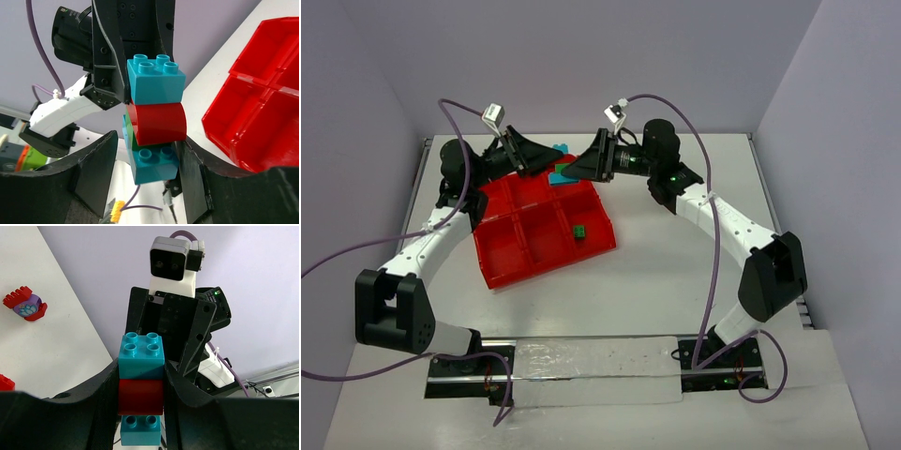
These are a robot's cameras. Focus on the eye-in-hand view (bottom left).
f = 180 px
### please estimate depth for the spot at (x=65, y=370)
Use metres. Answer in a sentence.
The distance from the camera to the spot at (x=65, y=370) is 0.554 m.

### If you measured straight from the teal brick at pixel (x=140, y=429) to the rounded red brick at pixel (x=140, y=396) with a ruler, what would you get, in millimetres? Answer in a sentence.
Going straight from the teal brick at pixel (x=140, y=429) to the rounded red brick at pixel (x=140, y=396) covers 29 mm.

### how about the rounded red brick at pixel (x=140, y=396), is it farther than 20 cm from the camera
No.

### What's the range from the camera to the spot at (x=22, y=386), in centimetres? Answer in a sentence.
In this image, the depth of the spot at (x=22, y=386) is roughly 41.1 cm.

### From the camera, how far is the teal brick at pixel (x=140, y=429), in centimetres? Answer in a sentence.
Seen from the camera, the teal brick at pixel (x=140, y=429) lies at a depth of 13.2 cm.

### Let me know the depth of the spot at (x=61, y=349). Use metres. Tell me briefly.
The spot at (x=61, y=349) sits 0.567 m from the camera.

